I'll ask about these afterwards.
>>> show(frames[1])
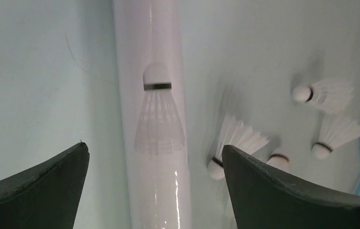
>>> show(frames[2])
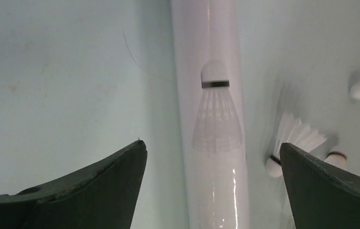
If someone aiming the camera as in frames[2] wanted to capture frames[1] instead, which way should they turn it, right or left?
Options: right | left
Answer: right
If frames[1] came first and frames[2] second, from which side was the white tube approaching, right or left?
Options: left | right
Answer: left
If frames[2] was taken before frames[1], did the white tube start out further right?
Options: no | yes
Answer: yes
